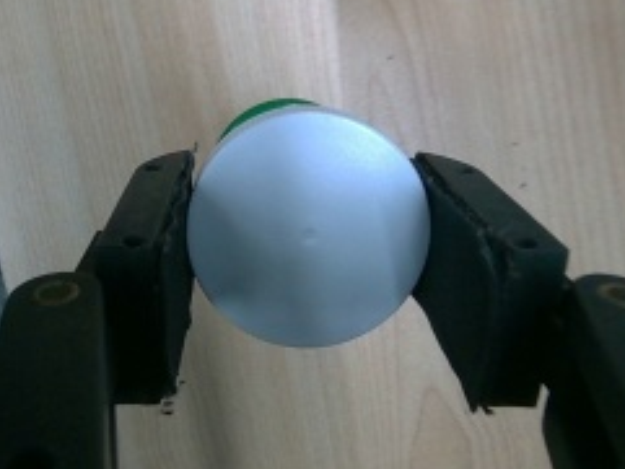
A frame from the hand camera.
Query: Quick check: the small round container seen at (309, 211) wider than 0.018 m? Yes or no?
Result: Yes.
